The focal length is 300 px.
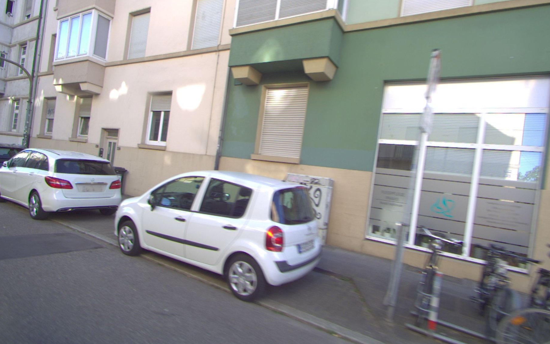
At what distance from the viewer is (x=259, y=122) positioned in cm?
873

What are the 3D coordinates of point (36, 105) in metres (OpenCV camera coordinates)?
(-13.23, -3.56, 16.64)

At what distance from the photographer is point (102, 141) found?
42.8ft

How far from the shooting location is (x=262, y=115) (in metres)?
8.79

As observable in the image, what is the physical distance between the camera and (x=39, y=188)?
655 cm

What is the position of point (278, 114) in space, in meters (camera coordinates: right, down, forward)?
(0.11, -1.57, 8.58)

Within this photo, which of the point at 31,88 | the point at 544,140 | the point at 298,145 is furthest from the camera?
the point at 31,88

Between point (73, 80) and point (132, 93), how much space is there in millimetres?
3386

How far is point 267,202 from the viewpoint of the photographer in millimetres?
3895

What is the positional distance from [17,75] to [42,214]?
17359 mm

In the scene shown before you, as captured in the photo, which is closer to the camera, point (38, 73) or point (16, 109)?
point (38, 73)

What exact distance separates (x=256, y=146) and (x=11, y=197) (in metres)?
6.32

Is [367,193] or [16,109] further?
[16,109]

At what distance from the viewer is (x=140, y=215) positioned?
4.88 meters

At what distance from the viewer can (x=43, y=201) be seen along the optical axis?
6460 millimetres

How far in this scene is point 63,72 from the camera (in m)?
13.7

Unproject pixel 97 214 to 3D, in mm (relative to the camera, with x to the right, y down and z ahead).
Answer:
(-4848, 1125, 8088)

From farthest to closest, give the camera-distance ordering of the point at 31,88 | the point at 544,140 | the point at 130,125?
the point at 31,88
the point at 130,125
the point at 544,140

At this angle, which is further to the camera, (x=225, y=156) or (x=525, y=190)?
(x=225, y=156)

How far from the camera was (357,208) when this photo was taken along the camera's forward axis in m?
6.97

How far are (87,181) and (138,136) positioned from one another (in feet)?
16.4

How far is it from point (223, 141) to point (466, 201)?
6.59 m

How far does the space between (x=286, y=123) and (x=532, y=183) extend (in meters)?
5.54
